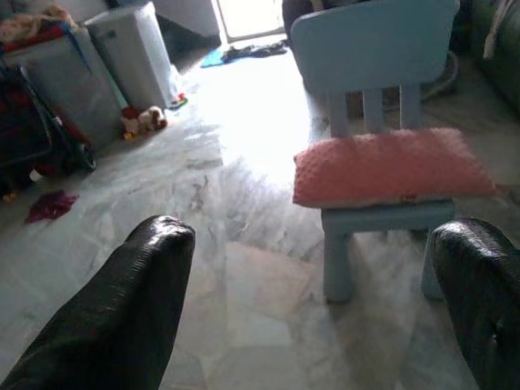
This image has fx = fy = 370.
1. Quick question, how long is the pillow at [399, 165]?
39.2 cm.
